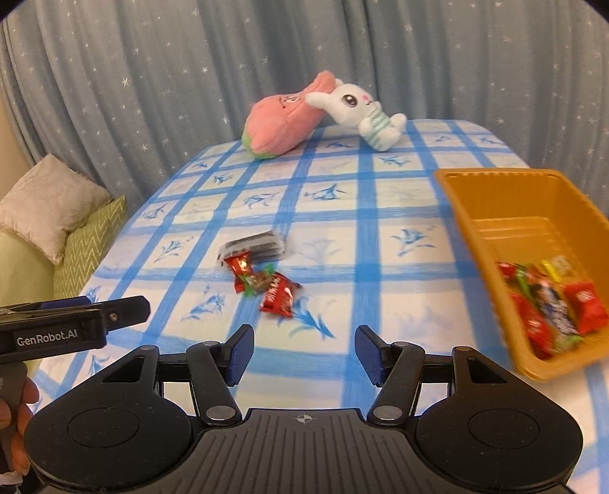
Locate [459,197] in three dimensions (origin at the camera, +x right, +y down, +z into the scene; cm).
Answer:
(19.4, -8.2, 31.0)

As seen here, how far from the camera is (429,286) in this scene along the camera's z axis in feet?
0.878

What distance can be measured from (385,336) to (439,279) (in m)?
0.088

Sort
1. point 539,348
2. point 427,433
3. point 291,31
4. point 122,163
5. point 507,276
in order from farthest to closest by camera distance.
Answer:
point 122,163 → point 291,31 → point 507,276 → point 539,348 → point 427,433

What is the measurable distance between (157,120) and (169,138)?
0.265 feet

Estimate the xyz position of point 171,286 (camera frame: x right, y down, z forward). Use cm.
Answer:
(-17.2, 3.0, 34.7)

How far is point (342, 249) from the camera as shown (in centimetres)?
33.3

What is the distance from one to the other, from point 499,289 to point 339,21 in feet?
2.236

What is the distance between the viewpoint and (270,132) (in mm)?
500

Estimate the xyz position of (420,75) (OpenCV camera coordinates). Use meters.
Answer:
(0.293, -0.470, 0.557)

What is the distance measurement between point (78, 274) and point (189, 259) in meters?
0.675

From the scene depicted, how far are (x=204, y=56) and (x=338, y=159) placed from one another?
1.748ft

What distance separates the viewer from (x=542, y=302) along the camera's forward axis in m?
0.195

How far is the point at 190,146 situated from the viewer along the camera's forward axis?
850 millimetres

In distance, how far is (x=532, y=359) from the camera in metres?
0.128

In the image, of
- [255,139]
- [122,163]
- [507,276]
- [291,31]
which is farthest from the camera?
[122,163]

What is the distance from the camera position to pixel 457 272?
0.894ft

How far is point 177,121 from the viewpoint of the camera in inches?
30.80

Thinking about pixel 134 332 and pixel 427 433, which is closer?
pixel 427 433

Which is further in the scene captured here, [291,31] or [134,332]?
[291,31]

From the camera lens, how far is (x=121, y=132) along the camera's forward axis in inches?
32.72

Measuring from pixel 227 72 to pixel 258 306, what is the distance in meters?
0.720
